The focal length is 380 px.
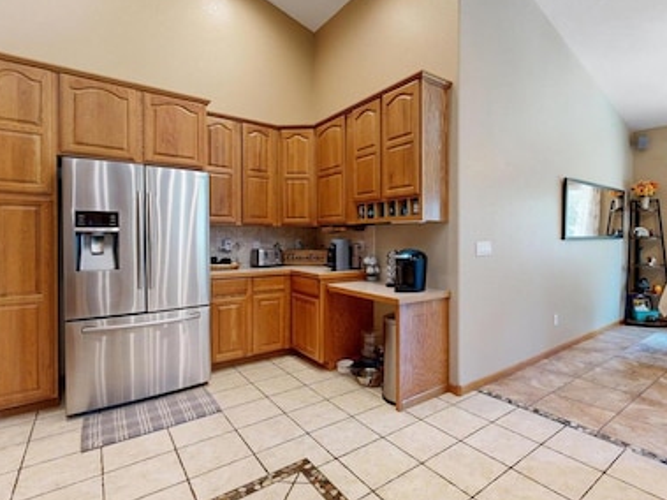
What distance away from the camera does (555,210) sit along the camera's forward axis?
3.81m

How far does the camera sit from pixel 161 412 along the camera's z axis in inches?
111

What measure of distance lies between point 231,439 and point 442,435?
1.33m

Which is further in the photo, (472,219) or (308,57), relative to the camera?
(308,57)

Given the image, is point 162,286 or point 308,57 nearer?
point 162,286

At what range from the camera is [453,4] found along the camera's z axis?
296cm

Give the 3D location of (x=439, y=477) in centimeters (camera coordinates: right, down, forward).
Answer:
(56, 120, 179)

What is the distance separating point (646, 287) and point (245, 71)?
20.2 ft

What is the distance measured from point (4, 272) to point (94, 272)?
53 cm

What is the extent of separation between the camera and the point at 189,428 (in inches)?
99.6

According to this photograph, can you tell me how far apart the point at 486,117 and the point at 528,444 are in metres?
2.51

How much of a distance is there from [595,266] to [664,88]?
2.30 meters

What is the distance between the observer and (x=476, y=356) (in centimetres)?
289

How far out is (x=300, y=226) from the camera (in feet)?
14.7

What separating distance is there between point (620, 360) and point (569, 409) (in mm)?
1562

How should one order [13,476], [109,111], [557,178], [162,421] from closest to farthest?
[13,476], [162,421], [109,111], [557,178]

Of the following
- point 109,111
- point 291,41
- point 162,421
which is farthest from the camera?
point 291,41

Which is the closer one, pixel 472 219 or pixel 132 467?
pixel 132 467

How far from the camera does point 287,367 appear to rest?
12.1 ft

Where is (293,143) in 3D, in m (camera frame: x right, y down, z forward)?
(-0.37, -1.11, 4.38)

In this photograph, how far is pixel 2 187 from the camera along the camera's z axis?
2.90 meters

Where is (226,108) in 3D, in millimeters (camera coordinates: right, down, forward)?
(-1030, -1408, 4279)

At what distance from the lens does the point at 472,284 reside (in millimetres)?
2892
